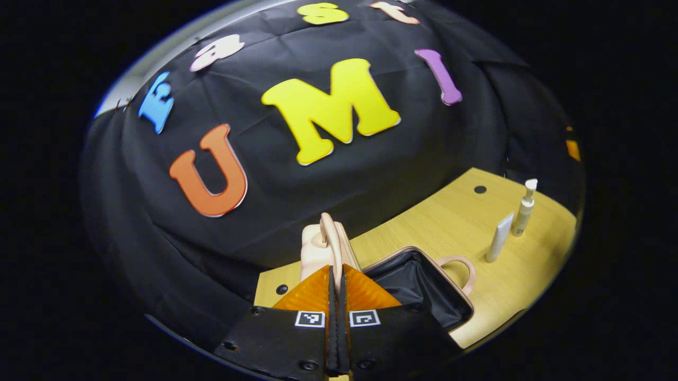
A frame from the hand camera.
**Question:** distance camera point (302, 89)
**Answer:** approx. 0.367 meters

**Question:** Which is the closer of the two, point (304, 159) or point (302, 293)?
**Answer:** point (302, 293)

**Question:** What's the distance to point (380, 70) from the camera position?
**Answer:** approx. 0.366 meters

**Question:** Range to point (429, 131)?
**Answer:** approx. 0.472 meters

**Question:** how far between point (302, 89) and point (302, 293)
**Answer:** approx. 0.485 meters

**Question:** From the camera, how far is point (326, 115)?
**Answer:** approx. 0.404 meters

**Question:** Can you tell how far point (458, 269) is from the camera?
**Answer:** approx. 0.295 meters

